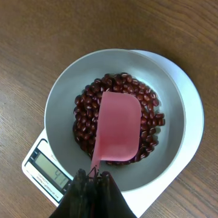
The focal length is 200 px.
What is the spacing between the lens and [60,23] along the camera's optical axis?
0.272 metres

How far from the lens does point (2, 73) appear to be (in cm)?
28.9

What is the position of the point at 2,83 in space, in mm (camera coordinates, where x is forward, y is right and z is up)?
(288, -161, 39)

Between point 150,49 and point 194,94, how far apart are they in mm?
83

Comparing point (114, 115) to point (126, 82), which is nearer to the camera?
point (114, 115)

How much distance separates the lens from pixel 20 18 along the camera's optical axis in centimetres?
28.6

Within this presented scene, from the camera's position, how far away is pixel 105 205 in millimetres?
61

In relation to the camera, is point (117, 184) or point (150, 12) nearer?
point (117, 184)

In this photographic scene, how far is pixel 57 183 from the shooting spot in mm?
245

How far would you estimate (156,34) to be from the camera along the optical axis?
0.802 feet

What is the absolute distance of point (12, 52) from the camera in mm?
286

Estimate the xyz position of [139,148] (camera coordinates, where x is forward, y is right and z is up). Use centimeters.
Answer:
(19.8, 3.0, -3.9)

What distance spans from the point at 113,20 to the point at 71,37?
0.200 ft

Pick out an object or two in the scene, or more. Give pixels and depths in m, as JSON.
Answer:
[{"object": "red-brown beans", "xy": [85, 121], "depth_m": 0.206}, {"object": "white bowl", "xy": [59, 103], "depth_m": 0.189}, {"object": "pink scoop", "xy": [116, 128], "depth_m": 0.118}]

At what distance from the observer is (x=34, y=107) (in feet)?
0.903

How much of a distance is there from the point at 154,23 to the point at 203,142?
154 mm

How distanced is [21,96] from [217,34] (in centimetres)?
26.4

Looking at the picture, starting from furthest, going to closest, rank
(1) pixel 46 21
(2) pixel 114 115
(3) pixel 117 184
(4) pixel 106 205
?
1. (1) pixel 46 21
2. (3) pixel 117 184
3. (2) pixel 114 115
4. (4) pixel 106 205
